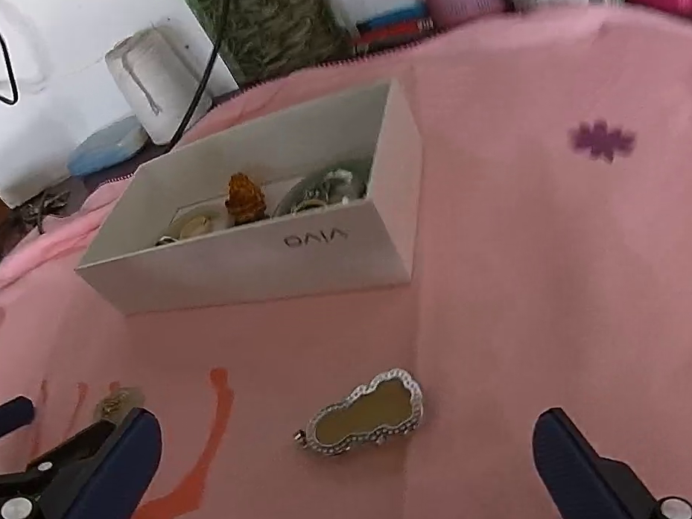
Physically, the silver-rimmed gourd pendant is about 4 centimetres in length.
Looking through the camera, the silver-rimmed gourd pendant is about 15 centimetres away.
